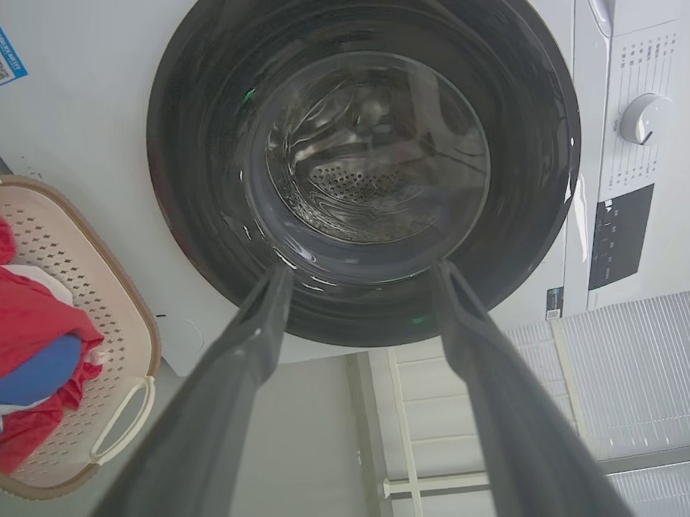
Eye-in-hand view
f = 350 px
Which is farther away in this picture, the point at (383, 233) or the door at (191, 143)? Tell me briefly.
The point at (383, 233).
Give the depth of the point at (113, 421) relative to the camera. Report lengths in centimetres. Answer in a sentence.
It's roughly 44.0 centimeters from the lens.
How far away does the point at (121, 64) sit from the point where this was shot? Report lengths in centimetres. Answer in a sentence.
Its depth is about 38.8 centimeters.
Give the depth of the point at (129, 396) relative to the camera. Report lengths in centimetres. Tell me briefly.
Maybe 46.9 centimeters.
